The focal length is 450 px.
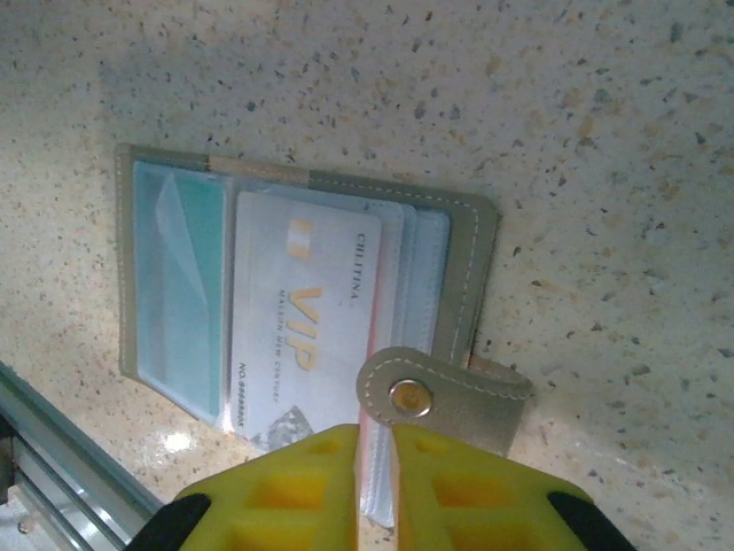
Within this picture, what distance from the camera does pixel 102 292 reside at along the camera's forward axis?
0.720 feet

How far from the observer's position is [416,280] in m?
0.119

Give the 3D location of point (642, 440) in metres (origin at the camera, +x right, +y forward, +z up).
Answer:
(0.062, 0.100, -0.036)

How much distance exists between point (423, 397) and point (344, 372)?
36 millimetres

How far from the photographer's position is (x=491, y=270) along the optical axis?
0.371 ft

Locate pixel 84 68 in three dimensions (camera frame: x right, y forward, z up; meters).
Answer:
(-0.127, 0.199, 0.095)

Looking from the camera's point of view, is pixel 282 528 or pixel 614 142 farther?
pixel 614 142

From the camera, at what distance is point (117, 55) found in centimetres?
18.4

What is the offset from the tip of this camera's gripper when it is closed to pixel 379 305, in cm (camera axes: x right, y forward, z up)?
(0.1, 3.1, 2.8)

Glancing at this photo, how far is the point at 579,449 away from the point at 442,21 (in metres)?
0.110

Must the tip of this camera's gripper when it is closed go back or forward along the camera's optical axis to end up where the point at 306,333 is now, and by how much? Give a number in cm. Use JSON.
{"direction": "forward", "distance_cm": 4.4}

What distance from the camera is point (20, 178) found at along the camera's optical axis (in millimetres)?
250

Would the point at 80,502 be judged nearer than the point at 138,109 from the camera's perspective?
No

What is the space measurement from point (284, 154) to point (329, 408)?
0.081 meters

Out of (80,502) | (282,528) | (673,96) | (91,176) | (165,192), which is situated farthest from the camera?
(80,502)

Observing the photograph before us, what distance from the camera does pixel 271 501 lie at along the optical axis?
7.2 centimetres

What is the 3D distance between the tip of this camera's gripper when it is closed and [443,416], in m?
0.019

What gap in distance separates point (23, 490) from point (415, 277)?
369 mm

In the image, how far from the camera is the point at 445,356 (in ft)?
0.387

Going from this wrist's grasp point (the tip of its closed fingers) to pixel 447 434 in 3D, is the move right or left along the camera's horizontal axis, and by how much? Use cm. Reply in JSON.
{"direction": "right", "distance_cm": 1.7}

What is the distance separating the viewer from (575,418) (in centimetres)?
10.7

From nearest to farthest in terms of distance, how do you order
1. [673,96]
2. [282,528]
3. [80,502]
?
[282,528] → [673,96] → [80,502]

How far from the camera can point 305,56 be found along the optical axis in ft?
0.439

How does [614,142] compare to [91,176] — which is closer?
[614,142]

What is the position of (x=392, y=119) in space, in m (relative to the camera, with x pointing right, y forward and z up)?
(0.007, 0.121, 0.043)

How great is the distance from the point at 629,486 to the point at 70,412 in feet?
0.934

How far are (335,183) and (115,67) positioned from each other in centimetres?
12.6
